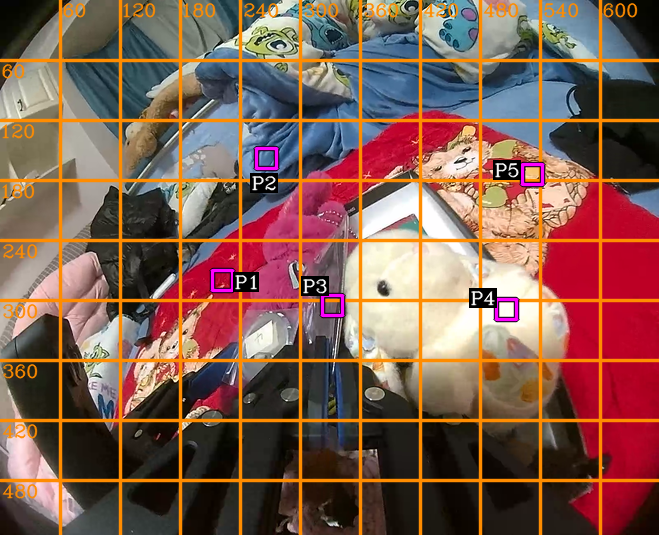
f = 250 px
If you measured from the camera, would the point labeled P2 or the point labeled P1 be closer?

The point labeled P1.

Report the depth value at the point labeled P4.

71 mm.

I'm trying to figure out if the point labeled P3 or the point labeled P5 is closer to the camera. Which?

The point labeled P3.

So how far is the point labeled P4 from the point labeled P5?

222 mm.

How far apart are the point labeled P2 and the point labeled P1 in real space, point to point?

357 mm.

